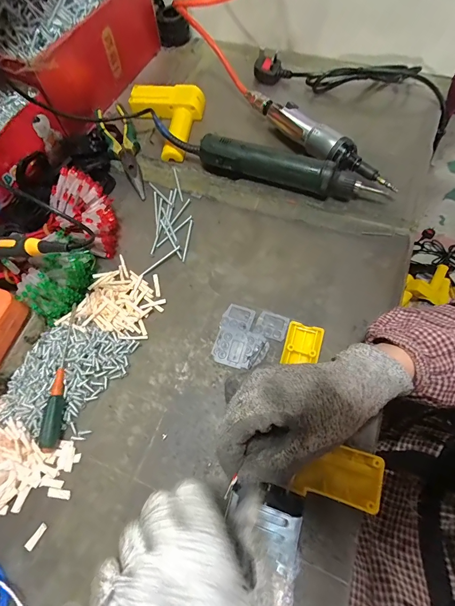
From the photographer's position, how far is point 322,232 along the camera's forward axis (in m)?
0.400

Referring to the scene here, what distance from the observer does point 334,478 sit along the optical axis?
0.912 feet

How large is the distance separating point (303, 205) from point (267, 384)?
27.9 cm

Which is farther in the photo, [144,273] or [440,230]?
[440,230]

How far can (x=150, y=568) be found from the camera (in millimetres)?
163

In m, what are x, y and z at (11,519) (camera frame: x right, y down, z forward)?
(-0.191, 0.192, 0.279)

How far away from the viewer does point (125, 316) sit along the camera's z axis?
0.354 metres

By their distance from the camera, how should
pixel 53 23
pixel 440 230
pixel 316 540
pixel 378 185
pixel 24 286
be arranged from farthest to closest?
pixel 440 230, pixel 53 23, pixel 378 185, pixel 24 286, pixel 316 540

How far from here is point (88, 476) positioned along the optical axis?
0.294 meters

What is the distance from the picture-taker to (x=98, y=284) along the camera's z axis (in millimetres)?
377

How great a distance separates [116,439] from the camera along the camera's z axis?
1.006 ft

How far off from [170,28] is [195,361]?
0.633 metres

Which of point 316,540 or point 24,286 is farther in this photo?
point 24,286

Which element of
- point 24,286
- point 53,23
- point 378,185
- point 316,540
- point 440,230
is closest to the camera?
point 316,540

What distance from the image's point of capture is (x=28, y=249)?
292 mm

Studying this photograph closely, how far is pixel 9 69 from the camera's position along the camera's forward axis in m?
0.409

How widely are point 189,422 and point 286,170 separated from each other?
333 mm

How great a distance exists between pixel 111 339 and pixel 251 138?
1.301 ft

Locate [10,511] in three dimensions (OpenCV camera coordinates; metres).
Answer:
(-0.193, 0.186, 0.280)

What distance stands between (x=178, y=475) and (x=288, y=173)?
0.376 meters

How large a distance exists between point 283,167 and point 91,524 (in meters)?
0.444

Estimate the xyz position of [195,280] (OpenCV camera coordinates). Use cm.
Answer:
(-3.8, -2.7, 37.8)
